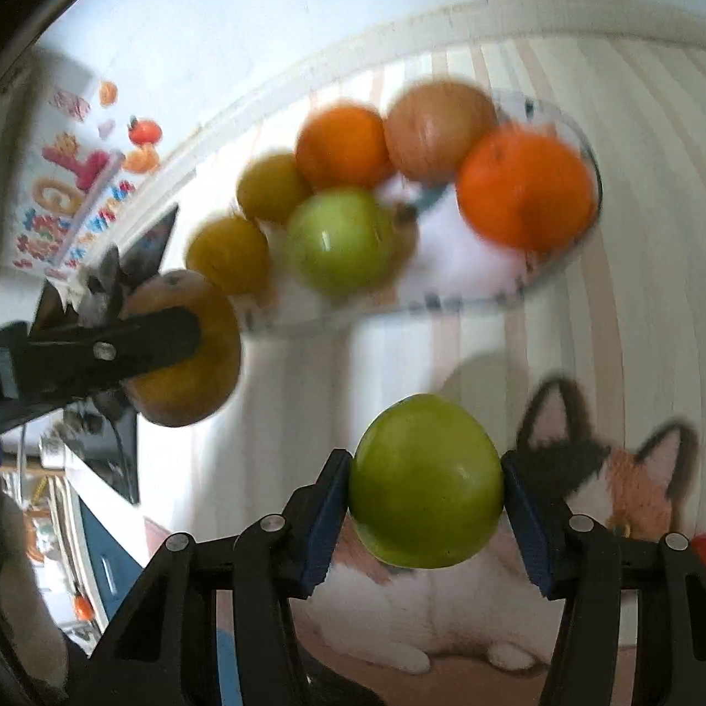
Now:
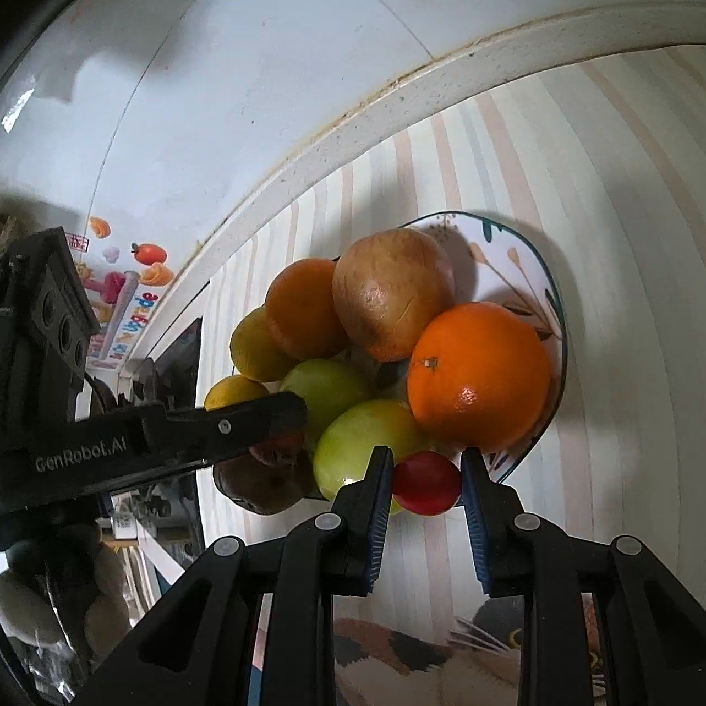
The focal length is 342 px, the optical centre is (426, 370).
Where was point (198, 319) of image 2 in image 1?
[173, 211]
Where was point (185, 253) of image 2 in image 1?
[180, 136]
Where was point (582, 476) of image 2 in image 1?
[606, 314]
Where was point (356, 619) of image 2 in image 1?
hidden
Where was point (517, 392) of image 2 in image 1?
[572, 190]
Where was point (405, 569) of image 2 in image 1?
hidden
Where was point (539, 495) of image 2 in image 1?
[564, 330]
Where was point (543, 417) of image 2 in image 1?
[584, 230]
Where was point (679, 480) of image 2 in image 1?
[691, 329]
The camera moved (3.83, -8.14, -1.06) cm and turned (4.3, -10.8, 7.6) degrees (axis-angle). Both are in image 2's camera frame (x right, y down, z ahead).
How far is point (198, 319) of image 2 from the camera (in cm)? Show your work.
Match in image 1: (173, 211)
Lens distortion: too large to triangulate
Estimated depth: about 42.0 cm
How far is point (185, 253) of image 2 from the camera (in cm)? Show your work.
Match in image 1: (180, 136)
Lens distortion: too large to triangulate
Estimated depth: about 38.1 cm
